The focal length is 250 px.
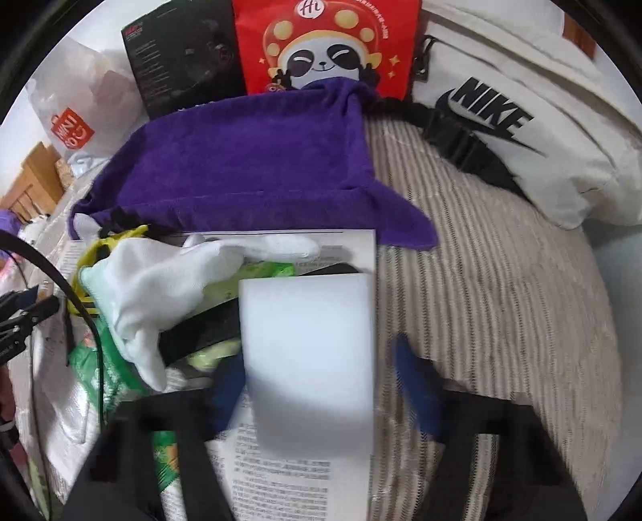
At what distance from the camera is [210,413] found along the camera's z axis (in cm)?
6.5

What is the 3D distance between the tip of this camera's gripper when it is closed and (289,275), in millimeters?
41

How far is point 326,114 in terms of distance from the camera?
0.825 ft

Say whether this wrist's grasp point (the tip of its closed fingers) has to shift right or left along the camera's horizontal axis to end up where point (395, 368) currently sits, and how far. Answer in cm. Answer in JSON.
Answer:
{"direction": "right", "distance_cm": 3.8}

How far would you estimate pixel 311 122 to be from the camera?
0.250 metres

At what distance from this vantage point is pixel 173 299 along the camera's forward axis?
9.6cm

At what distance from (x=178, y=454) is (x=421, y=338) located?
0.439 ft

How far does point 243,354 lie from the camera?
0.315 ft

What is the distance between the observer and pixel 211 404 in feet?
0.218

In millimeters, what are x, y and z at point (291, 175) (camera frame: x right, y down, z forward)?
(-30, -85, 203)

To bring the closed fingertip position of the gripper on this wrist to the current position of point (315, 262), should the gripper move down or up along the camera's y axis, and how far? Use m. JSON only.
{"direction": "up", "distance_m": 0.042}

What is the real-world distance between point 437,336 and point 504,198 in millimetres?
180

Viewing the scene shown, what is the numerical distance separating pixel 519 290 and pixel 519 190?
133 millimetres

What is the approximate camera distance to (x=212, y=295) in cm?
12.3

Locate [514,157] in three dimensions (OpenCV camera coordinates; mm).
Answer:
(195, -119, 179)

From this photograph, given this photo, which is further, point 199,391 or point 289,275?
point 289,275

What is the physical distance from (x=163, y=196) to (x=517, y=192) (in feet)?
1.242

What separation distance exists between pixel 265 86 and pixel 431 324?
0.351 metres

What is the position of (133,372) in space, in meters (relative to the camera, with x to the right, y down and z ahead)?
(-0.126, 0.066, 0.115)

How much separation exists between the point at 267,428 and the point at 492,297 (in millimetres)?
163

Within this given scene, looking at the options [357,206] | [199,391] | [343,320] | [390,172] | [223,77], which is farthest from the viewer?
[223,77]

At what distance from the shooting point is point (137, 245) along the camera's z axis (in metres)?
0.098

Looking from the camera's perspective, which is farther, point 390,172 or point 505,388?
point 390,172

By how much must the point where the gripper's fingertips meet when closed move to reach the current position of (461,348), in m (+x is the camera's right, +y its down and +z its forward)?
(0.082, 0.010, 0.002)

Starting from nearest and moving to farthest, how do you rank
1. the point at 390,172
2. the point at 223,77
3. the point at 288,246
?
the point at 288,246 < the point at 390,172 < the point at 223,77

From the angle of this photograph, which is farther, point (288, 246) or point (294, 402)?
point (288, 246)

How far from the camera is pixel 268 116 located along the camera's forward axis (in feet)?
0.854
